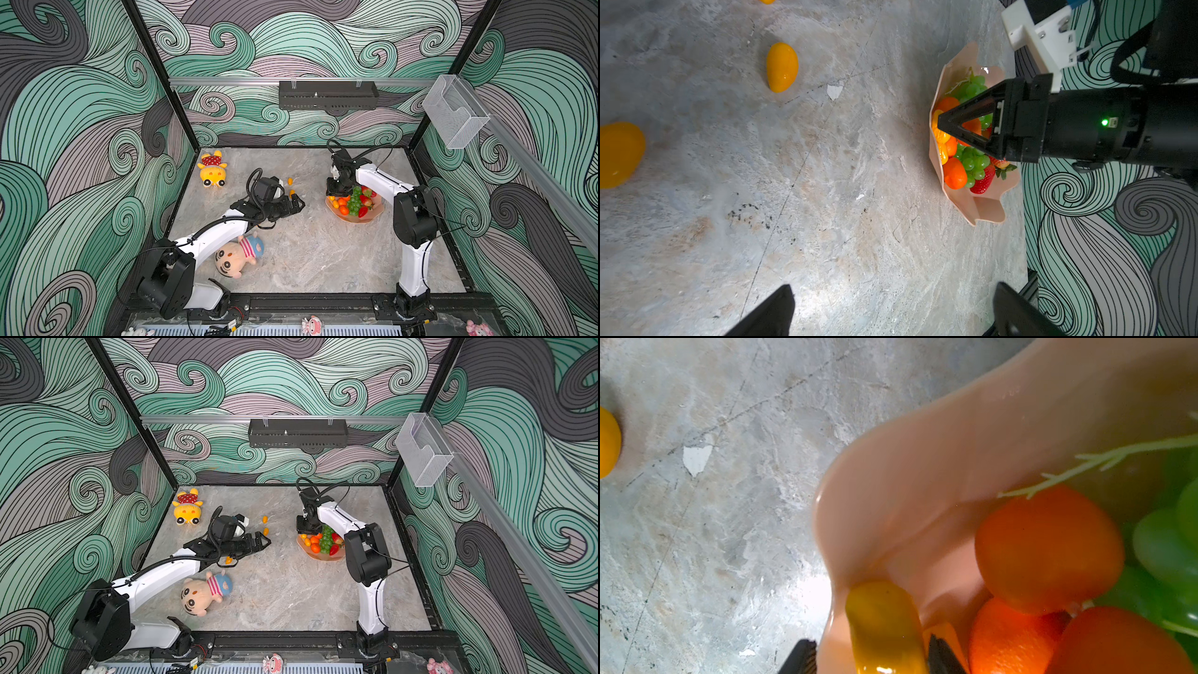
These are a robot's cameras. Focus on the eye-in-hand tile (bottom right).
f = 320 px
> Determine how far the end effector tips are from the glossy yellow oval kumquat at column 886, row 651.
approximately 7 mm
